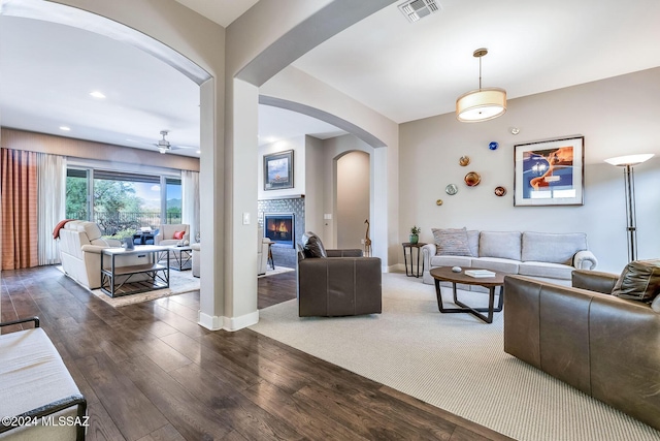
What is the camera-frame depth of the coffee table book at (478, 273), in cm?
303.5
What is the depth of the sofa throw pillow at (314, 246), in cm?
316.6
